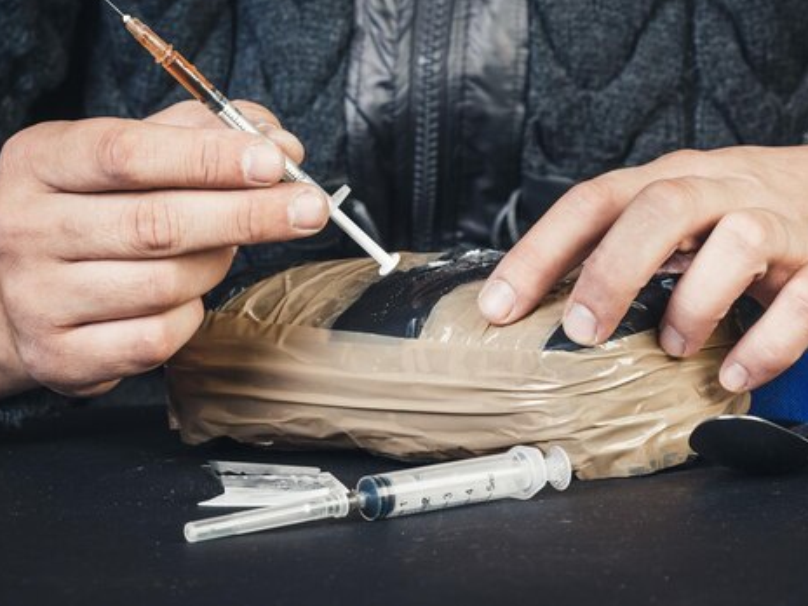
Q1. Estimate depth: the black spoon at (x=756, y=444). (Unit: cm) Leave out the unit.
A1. 63.7

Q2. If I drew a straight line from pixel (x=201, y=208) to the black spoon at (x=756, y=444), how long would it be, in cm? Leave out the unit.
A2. 19.4

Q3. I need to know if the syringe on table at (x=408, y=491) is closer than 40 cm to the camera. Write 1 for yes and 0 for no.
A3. 0

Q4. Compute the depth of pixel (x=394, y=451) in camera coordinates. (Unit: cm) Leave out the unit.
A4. 67.3

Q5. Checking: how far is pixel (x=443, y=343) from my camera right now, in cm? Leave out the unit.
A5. 65.7

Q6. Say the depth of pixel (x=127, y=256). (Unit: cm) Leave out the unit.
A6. 65.7

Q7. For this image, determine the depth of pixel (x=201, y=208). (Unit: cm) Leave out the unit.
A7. 64.1

